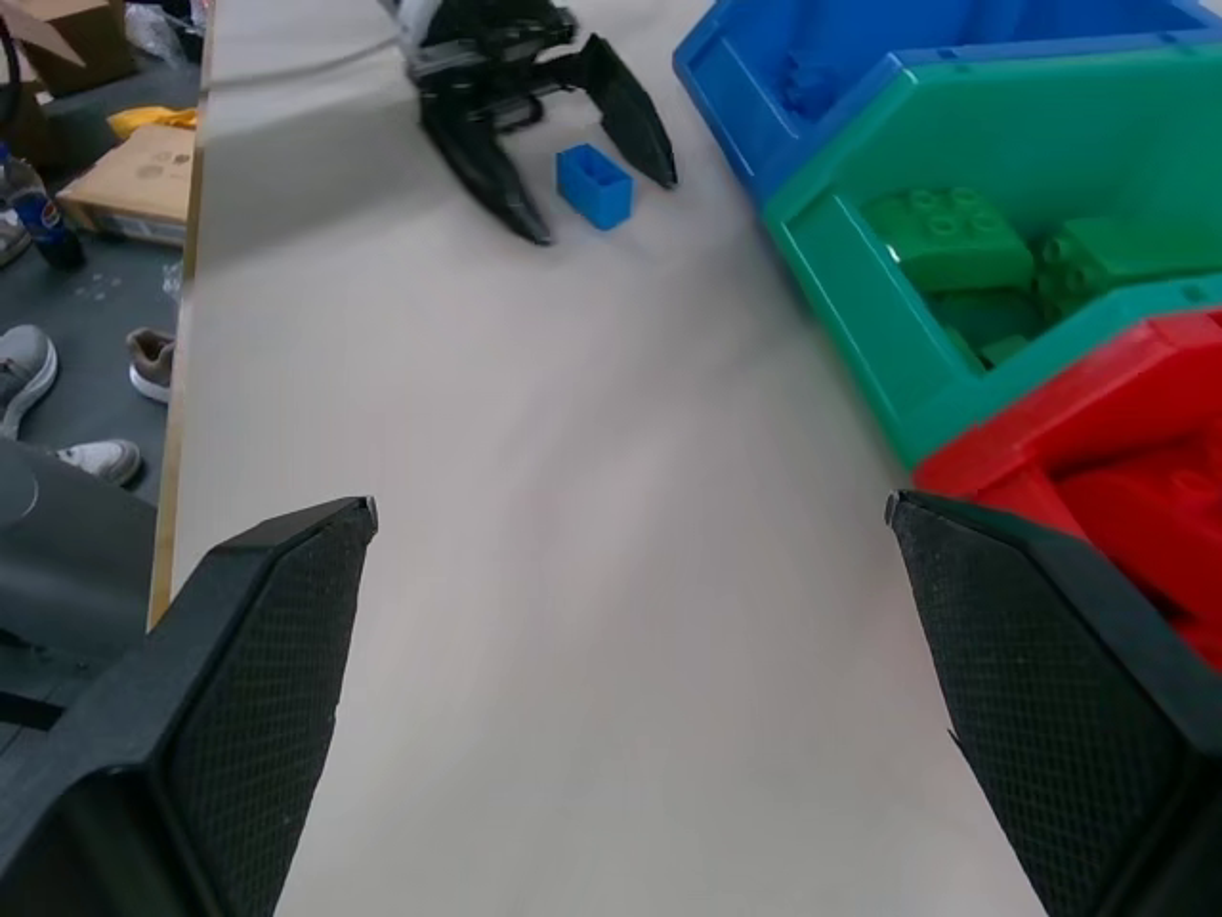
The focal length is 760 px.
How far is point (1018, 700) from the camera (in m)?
0.074
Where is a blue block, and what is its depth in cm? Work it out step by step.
Location: (592, 182)
Edges: (558, 153), (628, 215)
Size in pixels = √((628 - 558)² + (215 - 153)²) = 94 px
Actual size ≈ 3.8 cm
Distance from the camera = focal length × actual size / size in pixels = 760 × 3.8 / 94 = 30.7 cm
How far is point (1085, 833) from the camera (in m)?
0.064
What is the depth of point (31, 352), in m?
1.147
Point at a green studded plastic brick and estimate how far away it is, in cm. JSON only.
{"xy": [951, 243], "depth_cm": 24.9}
